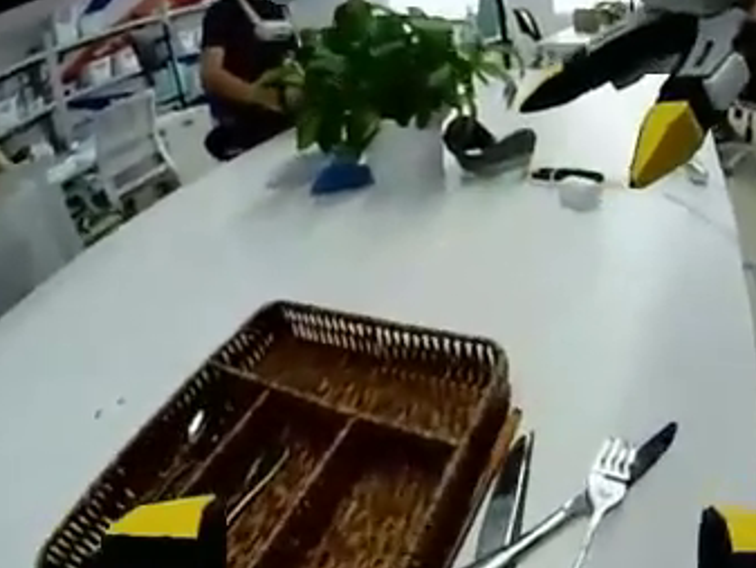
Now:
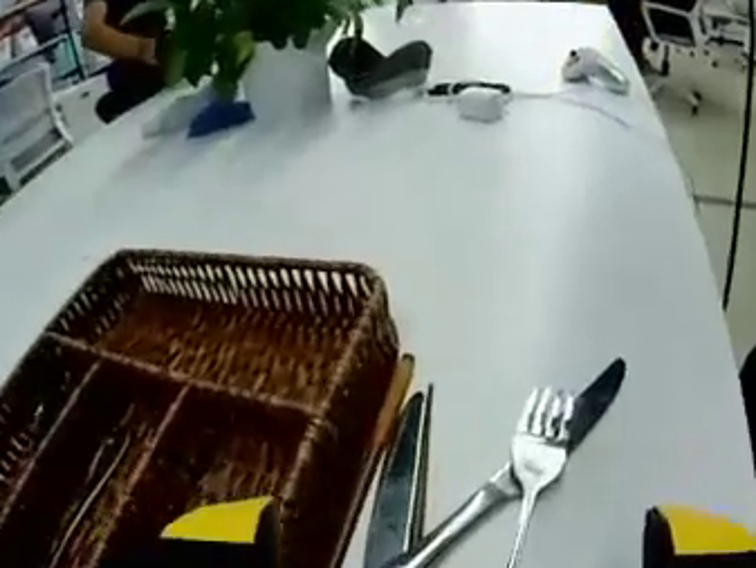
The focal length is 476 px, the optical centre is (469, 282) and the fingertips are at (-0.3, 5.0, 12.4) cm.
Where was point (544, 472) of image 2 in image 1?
[610, 497]
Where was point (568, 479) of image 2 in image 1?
[627, 504]
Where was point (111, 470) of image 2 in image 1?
[270, 475]
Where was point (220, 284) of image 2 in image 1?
[368, 339]
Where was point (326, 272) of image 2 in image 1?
[460, 342]
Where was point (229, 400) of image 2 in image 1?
[388, 431]
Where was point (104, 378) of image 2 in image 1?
[269, 404]
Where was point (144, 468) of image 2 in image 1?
[317, 476]
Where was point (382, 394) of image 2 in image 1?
[495, 434]
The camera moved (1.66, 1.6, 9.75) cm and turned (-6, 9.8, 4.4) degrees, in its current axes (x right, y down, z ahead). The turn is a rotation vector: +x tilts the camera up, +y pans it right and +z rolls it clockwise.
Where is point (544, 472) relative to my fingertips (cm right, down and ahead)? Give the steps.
Same point in image 1: (610, 497)
Lens distortion: too large to triangulate
Estimated depth ≈ 21.5 cm
Right of the camera ≈ 3.6 cm
Down from the camera ≈ 9.2 cm
From the fingertips = (right, down, depth) - fingertips = (3.6, 9.2, 21.5) - (-0.3, 5.0, 12.4) = (3.9, 4.2, 9.1) cm
Between the fingers? no
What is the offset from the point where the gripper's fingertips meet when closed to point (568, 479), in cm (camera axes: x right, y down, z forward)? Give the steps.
Same point in image 1: (627, 504)
Lens distortion: too large to triangulate
Estimated depth ≈ 21.3 cm
Right of the camera ≈ 4.8 cm
Down from the camera ≈ 9.5 cm
From the fingertips = (right, down, depth) - fingertips = (4.8, 9.5, 21.3) - (-0.3, 5.0, 12.4) = (5.1, 4.5, 8.9) cm
Between the fingers? no
